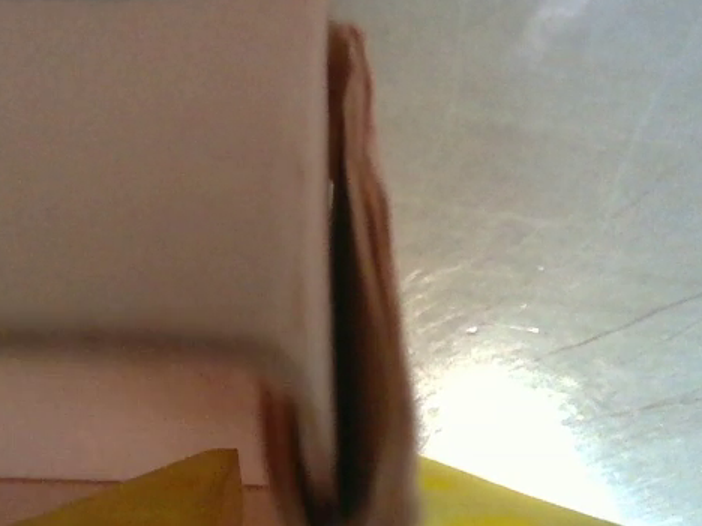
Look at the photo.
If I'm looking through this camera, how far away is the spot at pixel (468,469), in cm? 12
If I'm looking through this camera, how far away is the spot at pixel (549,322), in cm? 9
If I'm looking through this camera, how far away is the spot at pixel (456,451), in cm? 12
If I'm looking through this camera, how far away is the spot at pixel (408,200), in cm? 7
